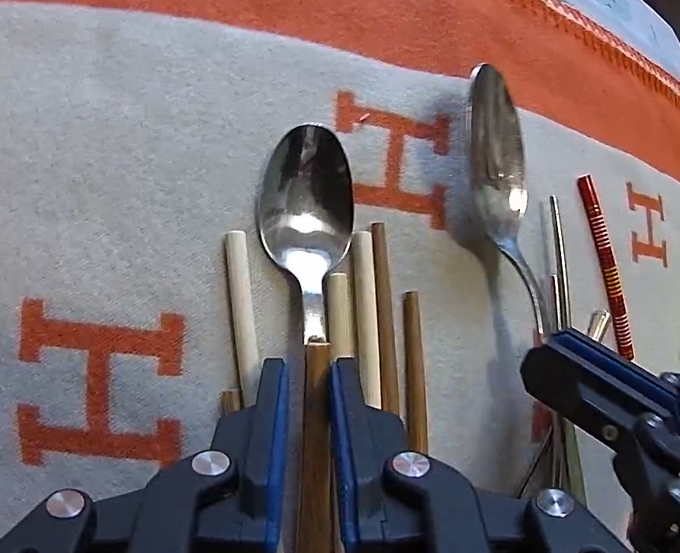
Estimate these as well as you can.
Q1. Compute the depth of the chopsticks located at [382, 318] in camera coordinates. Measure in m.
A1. 0.143 m

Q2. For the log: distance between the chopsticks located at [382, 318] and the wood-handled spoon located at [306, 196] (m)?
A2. 0.043 m

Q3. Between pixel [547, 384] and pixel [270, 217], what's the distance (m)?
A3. 0.102 m

